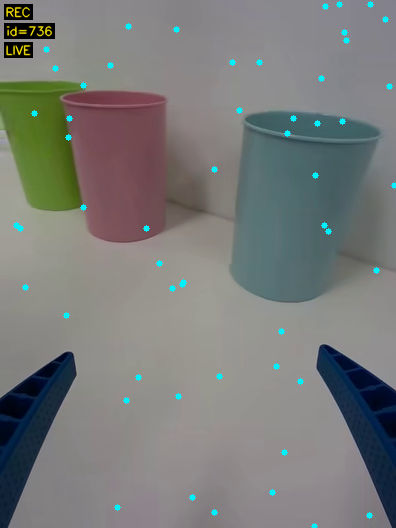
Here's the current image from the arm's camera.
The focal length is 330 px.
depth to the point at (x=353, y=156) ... 0.34 metres
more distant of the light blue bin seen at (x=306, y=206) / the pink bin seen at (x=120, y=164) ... the pink bin
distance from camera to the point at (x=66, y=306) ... 0.43 metres
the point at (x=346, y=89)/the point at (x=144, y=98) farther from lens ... the point at (x=144, y=98)
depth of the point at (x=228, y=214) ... 0.66 metres
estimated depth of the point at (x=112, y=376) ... 0.34 metres
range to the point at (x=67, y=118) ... 0.48 metres
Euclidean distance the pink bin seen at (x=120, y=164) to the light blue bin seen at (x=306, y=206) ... 0.29 metres
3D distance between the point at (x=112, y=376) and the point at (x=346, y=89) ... 0.48 metres
